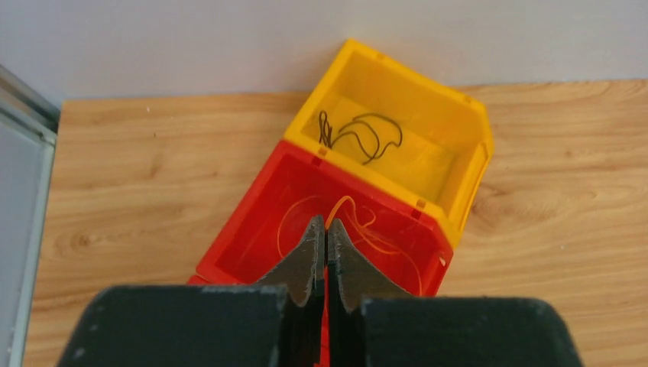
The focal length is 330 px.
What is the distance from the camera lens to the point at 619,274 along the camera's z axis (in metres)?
0.342

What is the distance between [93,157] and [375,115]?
29.5 centimetres

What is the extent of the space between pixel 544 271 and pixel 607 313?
0.072 m

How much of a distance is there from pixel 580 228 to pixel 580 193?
0.040 meters

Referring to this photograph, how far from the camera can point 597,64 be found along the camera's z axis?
15.19 inches

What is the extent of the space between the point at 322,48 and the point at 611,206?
1.186ft

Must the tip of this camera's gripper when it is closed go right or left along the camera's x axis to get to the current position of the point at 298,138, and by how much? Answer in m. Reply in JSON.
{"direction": "left", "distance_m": 0.024}

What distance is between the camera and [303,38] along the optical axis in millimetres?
300

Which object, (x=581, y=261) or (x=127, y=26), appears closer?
(x=127, y=26)

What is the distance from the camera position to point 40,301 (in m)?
0.285

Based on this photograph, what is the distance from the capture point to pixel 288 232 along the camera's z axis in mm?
322

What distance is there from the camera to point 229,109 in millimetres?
358

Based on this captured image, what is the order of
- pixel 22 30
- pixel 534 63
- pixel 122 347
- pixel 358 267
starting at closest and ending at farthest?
1. pixel 122 347
2. pixel 358 267
3. pixel 22 30
4. pixel 534 63

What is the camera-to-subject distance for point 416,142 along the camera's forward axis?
36.5 cm

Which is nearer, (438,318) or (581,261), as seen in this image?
(438,318)

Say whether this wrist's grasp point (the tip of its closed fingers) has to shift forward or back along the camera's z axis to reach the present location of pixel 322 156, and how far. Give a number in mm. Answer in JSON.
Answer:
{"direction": "forward", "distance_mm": 116}

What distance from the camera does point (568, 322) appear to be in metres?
0.322

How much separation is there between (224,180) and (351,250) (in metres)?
0.258

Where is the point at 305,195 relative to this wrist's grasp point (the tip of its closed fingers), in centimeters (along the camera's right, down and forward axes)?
(-2.3, -0.9, 18.1)

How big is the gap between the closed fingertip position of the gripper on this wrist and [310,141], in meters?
0.131

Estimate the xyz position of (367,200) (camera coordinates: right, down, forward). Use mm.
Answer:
(30, 11, 265)

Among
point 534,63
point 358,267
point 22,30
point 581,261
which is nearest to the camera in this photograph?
point 358,267

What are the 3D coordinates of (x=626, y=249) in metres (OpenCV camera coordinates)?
(0.320, 0.068, 0.352)

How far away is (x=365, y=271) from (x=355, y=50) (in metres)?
0.258

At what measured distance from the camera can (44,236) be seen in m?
0.302

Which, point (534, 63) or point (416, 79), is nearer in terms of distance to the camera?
point (416, 79)

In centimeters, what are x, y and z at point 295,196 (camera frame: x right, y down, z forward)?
(-3.5, 1.0, 33.3)
